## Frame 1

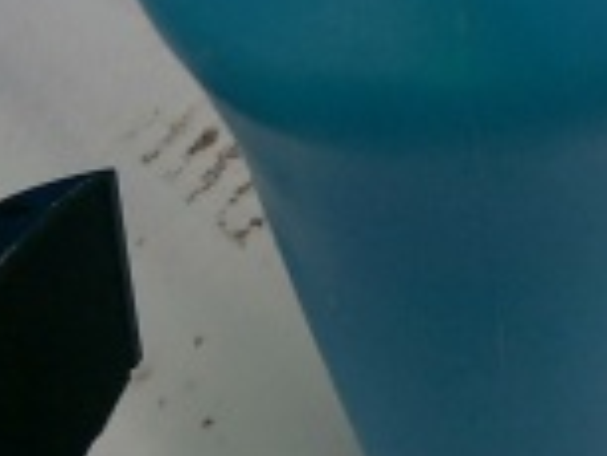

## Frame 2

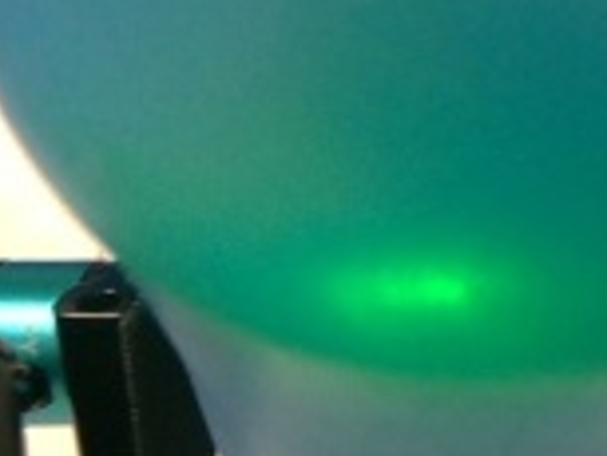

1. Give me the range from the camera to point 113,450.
8.0 cm
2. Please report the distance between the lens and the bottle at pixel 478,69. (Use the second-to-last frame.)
4.4 cm
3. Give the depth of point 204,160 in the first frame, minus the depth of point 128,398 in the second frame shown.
17.3 cm
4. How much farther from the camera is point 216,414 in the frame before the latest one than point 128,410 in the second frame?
12.8 cm
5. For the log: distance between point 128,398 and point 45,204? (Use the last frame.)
18.5 cm
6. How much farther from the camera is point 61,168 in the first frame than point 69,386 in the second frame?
18.1 cm
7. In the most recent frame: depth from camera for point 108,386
7.8 cm
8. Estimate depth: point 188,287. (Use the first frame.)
22.8 cm
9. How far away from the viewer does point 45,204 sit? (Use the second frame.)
25.3 cm
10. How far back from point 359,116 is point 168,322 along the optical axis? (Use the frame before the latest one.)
17.7 cm
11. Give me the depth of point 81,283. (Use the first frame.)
9.2 cm
